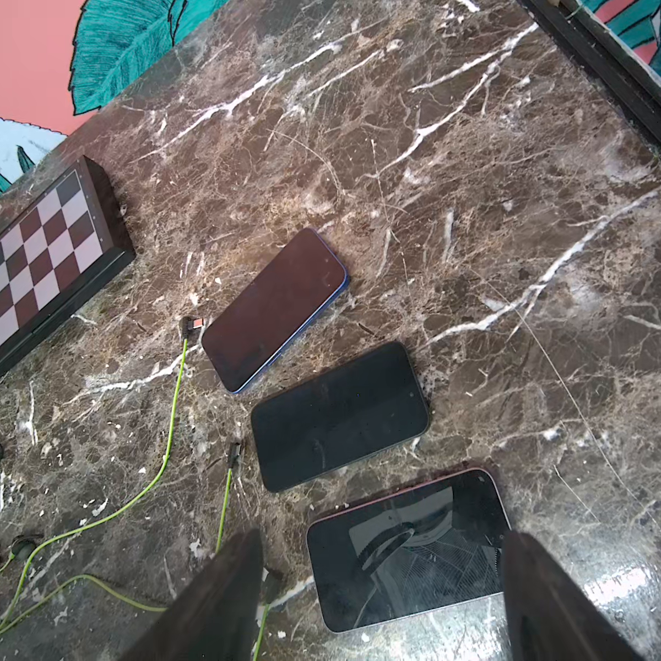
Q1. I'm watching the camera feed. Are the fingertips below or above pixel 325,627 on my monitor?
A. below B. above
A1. B

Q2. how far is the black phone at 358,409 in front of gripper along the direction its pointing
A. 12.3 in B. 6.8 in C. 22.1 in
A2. B

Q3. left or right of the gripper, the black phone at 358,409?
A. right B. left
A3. B

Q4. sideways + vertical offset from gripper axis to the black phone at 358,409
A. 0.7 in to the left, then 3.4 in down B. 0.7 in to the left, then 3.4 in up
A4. A

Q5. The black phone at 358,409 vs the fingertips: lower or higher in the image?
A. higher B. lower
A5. A

